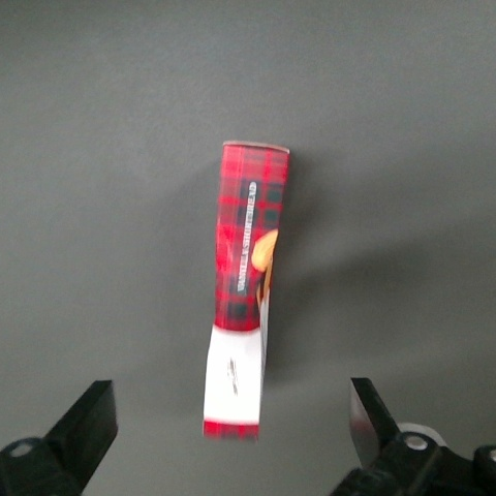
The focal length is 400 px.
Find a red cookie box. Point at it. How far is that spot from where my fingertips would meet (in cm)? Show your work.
Where the fingertips would meet: pixel (229, 381), depth ~ 16.3 cm
Red cookie box: pixel (249, 280), depth ~ 25.6 cm
Forward = object depth - fingertip depth = 25.6 - 16.3 = 9.3 cm
Right of the fingertips ~ 0.6 cm
Down from the fingertips ~ -3.5 cm
Straight-line distance = sqrt(forward**2 + right**2 + down**2) = sqrt(9.3**2 + 0.6**2 + (-3.5)**2) = 10.0 cm
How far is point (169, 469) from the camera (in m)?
0.421
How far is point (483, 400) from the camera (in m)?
0.390
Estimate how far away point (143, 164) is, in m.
0.342
